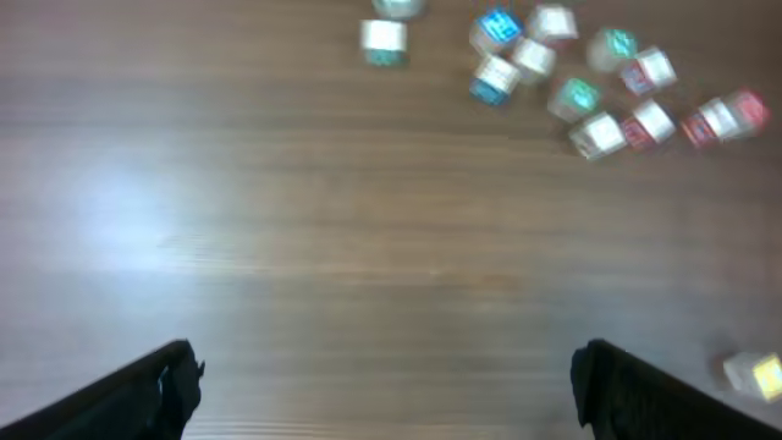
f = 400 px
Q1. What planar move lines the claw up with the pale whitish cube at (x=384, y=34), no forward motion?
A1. Left: 0.3 inches, up: 2.6 inches

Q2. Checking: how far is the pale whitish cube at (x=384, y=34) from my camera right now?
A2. 15.1 inches

